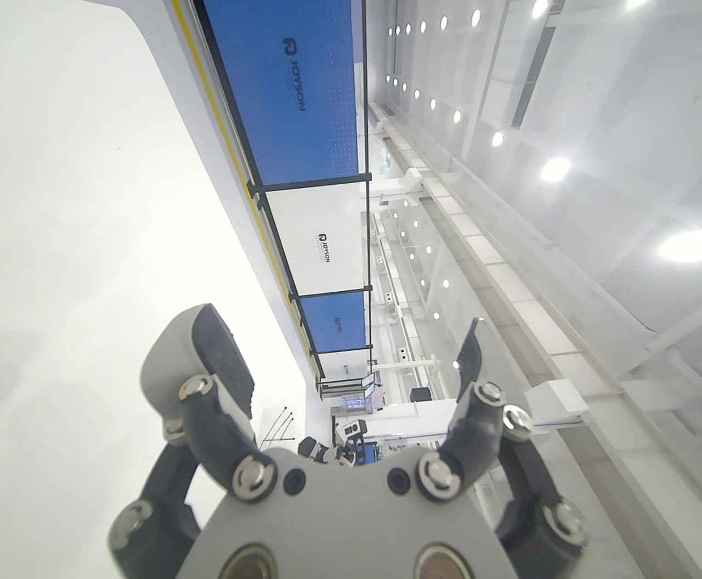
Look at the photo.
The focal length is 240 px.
**Need depth of the spot at x=385, y=226 from the camera. (in meters)**
6.09 m.

**Can you tell me which is farther away, the spot at x=385, y=310 or the spot at x=52, y=60?**
The spot at x=385, y=310.

**What's the z-distance of the spot at x=411, y=250 from the camera? (in meters)**
5.72 m.

**i need the depth for the spot at x=533, y=88
(in meters)**
2.93 m.

**Which object lies further away from the lens, the spot at x=383, y=268 or the spot at x=113, y=308?**
The spot at x=383, y=268.

